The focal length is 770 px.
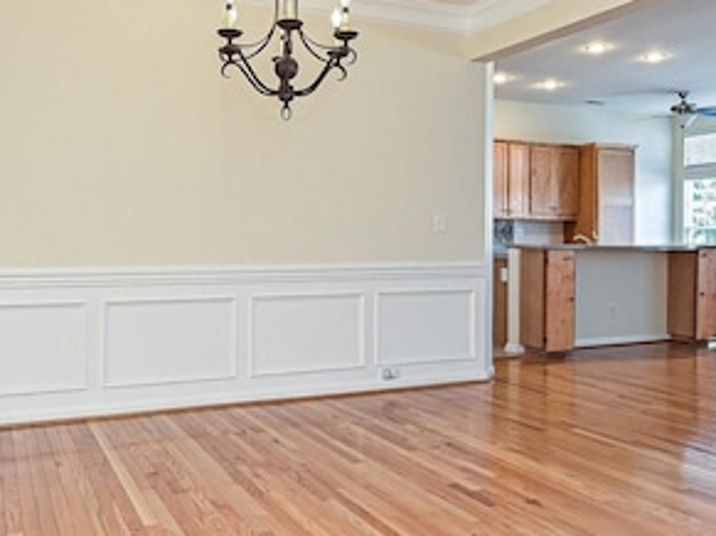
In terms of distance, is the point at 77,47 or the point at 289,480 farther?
the point at 77,47

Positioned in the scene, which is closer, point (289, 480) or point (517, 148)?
point (289, 480)

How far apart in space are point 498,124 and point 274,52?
19.2 ft

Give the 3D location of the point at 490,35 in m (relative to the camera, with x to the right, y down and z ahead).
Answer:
(0.93, -1.65, 5.51)

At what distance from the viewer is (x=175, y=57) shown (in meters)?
4.71

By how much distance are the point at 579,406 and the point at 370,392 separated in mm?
1361

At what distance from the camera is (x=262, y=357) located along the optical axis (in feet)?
16.5

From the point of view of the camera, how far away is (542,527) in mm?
2951

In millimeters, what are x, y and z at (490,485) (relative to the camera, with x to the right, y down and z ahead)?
(571, 949, 3437)

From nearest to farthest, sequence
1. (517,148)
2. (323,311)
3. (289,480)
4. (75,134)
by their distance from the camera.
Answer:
(289,480) < (75,134) < (323,311) < (517,148)

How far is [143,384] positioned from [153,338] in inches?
11.3

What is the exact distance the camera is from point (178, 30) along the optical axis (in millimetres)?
4714

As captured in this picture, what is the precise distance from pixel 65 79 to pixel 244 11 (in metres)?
1.22

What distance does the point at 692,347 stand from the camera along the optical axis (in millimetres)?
7850

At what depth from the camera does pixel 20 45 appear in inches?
169

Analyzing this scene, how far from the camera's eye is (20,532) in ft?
9.13

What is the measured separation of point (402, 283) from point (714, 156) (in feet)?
26.2

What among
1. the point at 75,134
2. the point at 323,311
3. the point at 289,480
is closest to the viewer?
the point at 289,480

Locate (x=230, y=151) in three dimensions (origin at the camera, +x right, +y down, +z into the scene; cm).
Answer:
(-83, -75, 489)

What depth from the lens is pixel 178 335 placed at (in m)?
4.76

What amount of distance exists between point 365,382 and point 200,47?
248cm

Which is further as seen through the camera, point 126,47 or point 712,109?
point 712,109

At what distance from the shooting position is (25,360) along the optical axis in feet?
14.2
